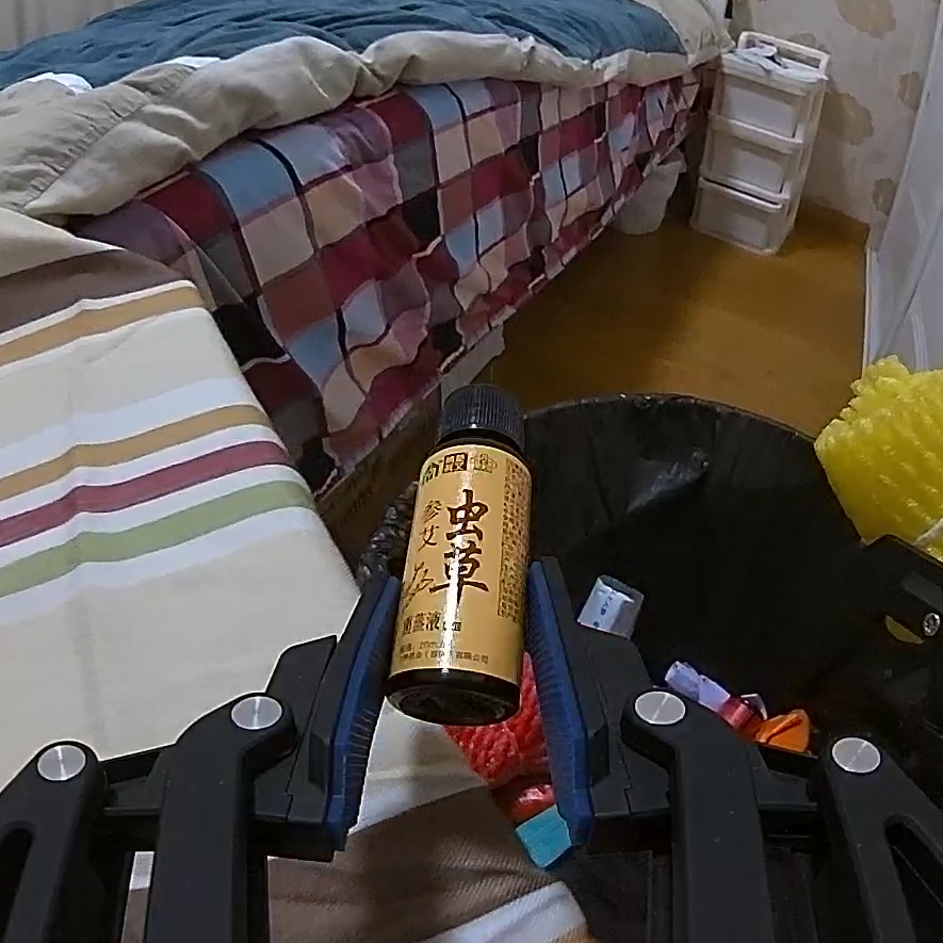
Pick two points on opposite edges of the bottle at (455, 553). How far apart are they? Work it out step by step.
True size ≈ 2.2 cm
Edges: (407, 549), (527, 559)
Apparent size = √((527 − 407)² + (559 − 549)²) = 120 px
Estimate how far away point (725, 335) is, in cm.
134.2
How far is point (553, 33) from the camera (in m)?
0.806
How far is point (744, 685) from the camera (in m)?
0.320
